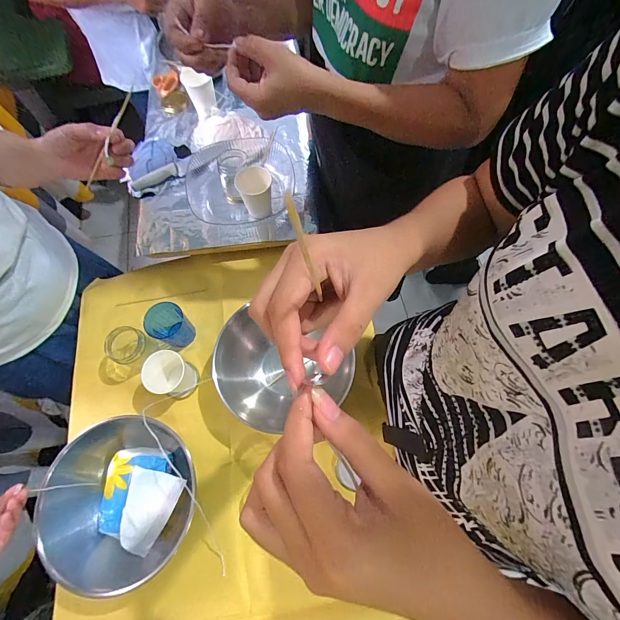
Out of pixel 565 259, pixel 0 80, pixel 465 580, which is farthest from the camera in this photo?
pixel 0 80

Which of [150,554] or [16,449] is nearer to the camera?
[150,554]

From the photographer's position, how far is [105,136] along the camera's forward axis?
455 millimetres

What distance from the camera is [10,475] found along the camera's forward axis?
0.91 m

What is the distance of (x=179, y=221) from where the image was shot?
0.71m

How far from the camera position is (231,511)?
55.9cm

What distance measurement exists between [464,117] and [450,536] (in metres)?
0.47

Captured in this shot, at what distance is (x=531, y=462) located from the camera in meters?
0.20

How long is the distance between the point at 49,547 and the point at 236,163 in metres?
0.74

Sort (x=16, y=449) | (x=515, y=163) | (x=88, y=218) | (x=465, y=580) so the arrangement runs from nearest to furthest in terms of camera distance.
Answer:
(x=465, y=580)
(x=515, y=163)
(x=16, y=449)
(x=88, y=218)

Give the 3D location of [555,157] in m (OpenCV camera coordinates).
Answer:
(0.172, -0.107, 0.228)

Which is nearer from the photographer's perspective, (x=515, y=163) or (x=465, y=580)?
(x=465, y=580)

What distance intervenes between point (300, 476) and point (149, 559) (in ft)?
1.77

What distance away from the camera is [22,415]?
102.6 centimetres

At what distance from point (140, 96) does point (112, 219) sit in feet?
2.04

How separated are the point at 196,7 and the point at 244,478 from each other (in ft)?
2.29

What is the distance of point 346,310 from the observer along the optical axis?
0.18m

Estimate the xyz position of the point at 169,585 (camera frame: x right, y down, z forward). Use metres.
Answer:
(-0.226, 0.442, 0.521)

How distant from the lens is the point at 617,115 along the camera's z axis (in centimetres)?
17.3

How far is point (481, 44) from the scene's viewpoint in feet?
1.18

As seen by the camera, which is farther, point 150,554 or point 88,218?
point 88,218

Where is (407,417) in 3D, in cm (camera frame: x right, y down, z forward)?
(11.9, 13.1, 39.5)

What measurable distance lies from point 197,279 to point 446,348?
57.4 centimetres
